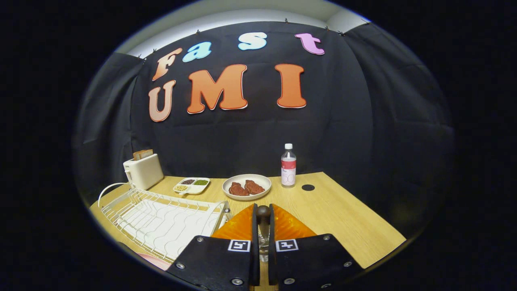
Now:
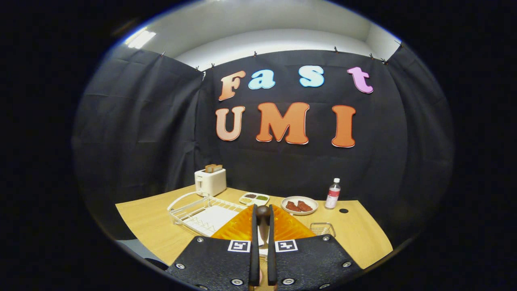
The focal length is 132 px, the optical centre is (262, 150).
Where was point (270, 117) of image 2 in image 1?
[202, 84]
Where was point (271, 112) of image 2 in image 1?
[202, 79]
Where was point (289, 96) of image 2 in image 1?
[225, 61]
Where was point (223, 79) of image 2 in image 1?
[159, 60]
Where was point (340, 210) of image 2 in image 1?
[303, 187]
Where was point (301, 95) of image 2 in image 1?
[239, 59]
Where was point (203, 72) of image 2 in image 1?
[144, 59]
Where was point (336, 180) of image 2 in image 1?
[287, 146]
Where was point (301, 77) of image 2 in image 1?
[240, 43]
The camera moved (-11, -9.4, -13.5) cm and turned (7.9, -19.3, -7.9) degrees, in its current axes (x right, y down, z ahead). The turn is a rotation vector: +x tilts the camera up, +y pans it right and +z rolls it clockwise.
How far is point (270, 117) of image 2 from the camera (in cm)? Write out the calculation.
Match in image 1: (202, 84)
Lens distortion: too large to triangulate
Depth: about 83.8 cm
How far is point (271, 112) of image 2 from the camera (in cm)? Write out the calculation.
Match in image 1: (202, 79)
Lens distortion: too large to triangulate
Depth: about 83.6 cm
